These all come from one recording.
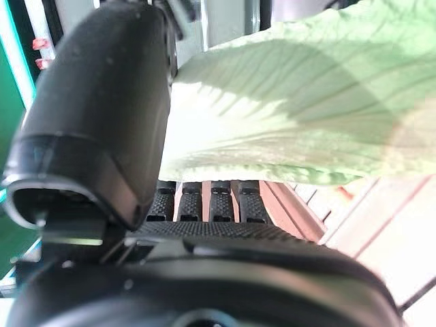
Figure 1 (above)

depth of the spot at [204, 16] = 166 centimetres
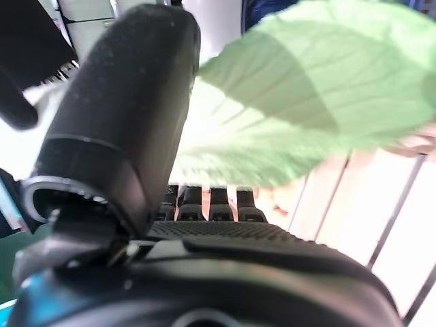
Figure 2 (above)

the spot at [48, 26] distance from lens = 18 centimetres
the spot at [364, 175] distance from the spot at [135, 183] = 44 centimetres
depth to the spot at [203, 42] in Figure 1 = 178 centimetres
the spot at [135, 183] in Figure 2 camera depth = 5 centimetres
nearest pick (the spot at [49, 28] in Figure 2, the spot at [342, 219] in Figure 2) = The spot at [49, 28] in Figure 2
